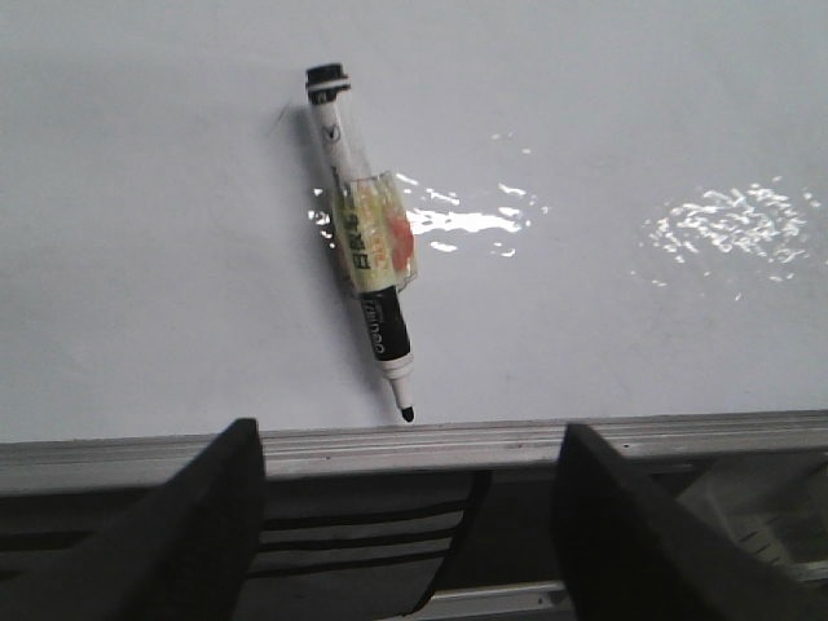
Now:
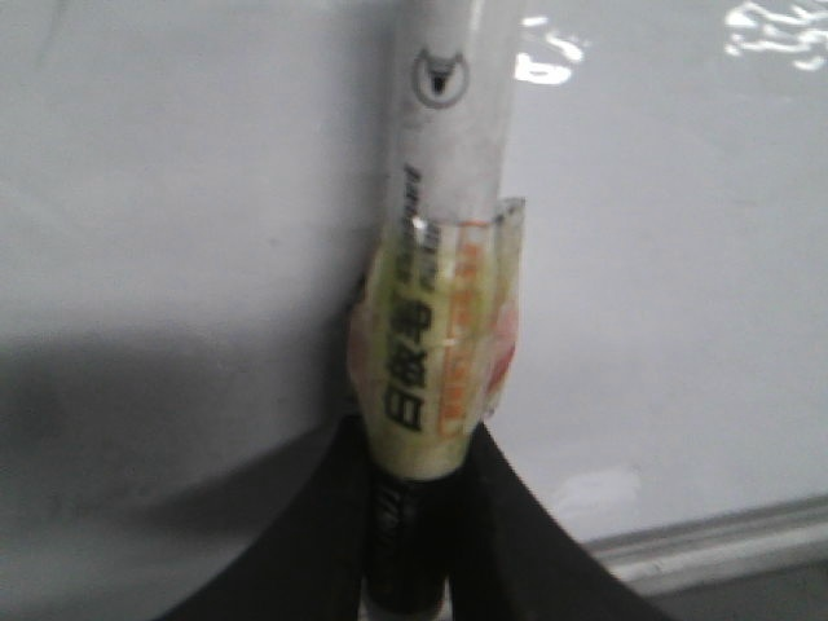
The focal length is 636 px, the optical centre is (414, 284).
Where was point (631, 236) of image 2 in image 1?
[507, 245]
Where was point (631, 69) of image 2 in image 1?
[508, 171]
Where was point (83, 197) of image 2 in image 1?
[277, 189]
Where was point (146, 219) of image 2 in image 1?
[300, 202]
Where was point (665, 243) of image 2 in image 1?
[523, 251]
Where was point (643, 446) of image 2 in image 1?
[512, 363]
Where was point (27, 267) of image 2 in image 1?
[246, 215]
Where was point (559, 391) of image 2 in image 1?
[470, 321]
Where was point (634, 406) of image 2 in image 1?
[507, 337]
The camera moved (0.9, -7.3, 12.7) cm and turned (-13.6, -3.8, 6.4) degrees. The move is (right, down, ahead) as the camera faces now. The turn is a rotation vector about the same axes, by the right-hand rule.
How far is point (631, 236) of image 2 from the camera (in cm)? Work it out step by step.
In image 1: (507, 245)
Lens distortion: small
Without the rotation = (507, 245) rotated by (13.6, 3.8, -6.4) degrees = (542, 74)
Shift in y = 74 - 236 = -162 px
Pixels from centre = 74 - 284 = -210 px
Depth = (focal length * move down - pixels from centre * move ahead) / shift = (636 * (-7.3) - (-210) * 12.7) / (-162) = (-4642.8 - (-2667)) / (-162) = -1975.8 / (-162) = 12.2 cm
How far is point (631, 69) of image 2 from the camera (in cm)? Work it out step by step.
In image 1: (508, 171)
Lens distortion: small
Without the rotation = (508, 171) rotated by (13.6, 3.8, -6.4) degrees = (537, -11)
Shift in x = 537 - 631 = -94 px
Pixels from centre = 537 - 414 = 123 px
Depth = (focal length * move right - pixels from centre * move ahead) / shift = (636 * 0.9 - 123 * 12.7) / (-94) = (572.4 - 1562.1) / (-94) = -989.7 / (-94) = 10.5 cm
